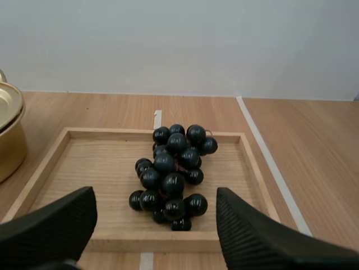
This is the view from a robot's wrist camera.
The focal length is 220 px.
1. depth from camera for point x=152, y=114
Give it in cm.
roughly 39.0 cm
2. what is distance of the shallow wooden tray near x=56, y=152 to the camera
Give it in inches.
roughly 10.8 in
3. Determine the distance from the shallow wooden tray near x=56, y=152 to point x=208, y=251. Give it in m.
roughly 0.216 m
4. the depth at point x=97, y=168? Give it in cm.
roughly 27.3 cm
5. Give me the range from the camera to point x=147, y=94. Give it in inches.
roughly 17.5 in
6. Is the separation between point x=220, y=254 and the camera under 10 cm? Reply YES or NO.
NO
